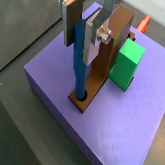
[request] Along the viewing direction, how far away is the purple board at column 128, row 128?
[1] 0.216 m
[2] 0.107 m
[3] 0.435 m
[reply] [1] 0.216 m
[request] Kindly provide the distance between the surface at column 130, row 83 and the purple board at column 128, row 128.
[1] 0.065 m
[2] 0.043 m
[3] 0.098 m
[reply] [1] 0.065 m
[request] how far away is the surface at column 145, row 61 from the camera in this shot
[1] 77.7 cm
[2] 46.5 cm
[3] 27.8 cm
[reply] [3] 27.8 cm
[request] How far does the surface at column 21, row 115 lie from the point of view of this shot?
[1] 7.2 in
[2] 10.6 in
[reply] [2] 10.6 in
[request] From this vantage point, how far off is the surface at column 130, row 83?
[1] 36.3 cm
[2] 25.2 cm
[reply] [2] 25.2 cm
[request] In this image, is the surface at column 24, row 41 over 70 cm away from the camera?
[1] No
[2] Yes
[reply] [1] No
